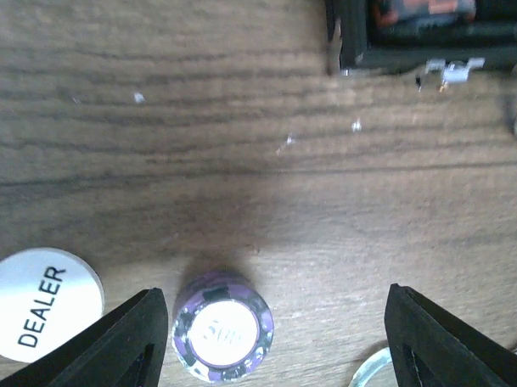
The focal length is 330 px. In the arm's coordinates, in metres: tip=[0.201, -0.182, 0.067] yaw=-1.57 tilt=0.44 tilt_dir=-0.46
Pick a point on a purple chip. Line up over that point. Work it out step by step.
Purple chip: pixel (223, 326)
Where the gripper would land: (250, 255)
Error right in the picture ≈ -0.014 m
Error up in the picture ≈ -0.022 m
Picture right, in the arm's axes = (cos(yaw), sin(yaw)) = (cos(-1.57), sin(-1.57)) = (0.001, -1.000)
Picture up, in the arm's axes = (-sin(yaw), cos(yaw)) = (1.000, 0.001)
Move = error right × picture right + error up × picture up = -0.014 × (0.001, -1.000) + (-0.022) × (1.000, 0.001) = (-0.022, 0.014) m
New position = tip + move = (0.201, -0.182) + (-0.022, 0.014) = (0.179, -0.168) m
Length of the move = √((-0.022)² + 0.014²) = 0.026 m
Lined up to begin with (within 0.02 m)? 0.026 ≥ 0.02, so no
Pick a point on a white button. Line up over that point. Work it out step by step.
White button: pixel (42, 303)
Where the gripper would land: (250, 255)
Error right in the picture ≈ -0.087 m
Error up in the picture ≈ -0.014 m
Picture right, in the arm's axes = (cos(yaw), sin(yaw)) = (cos(-1.57), sin(-1.57)) = (0.001, -1.000)
Picture up, in the arm's axes = (-sin(yaw), cos(yaw)) = (1.000, 0.001)
Move = error right × picture right + error up × picture up = -0.087 × (0.001, -1.000) + (-0.014) × (1.000, 0.001) = (-0.014, 0.087) m
New position = tip + move = (0.201, -0.182) + (-0.014, 0.087) = (0.187, -0.095) m
Length of the move = √((-0.014)² + 0.087²) = 0.088 m
Lined up to begin with (within 0.02 m)? 0.088 ≥ 0.02, so no
